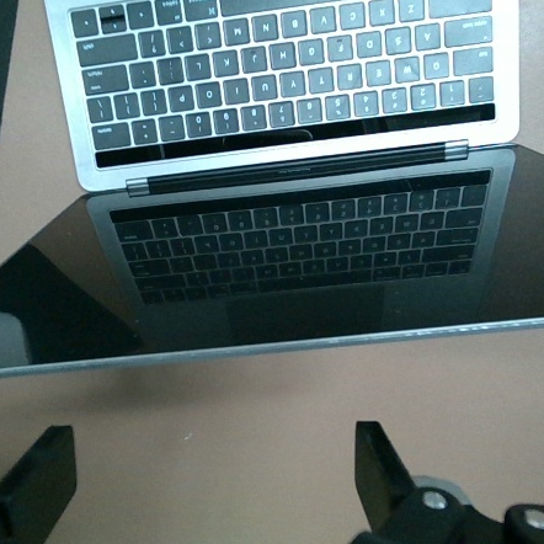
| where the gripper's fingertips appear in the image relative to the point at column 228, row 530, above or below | above |
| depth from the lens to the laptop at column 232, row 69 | 315 millimeters |
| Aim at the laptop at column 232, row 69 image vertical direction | up |
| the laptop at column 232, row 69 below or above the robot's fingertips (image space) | above |
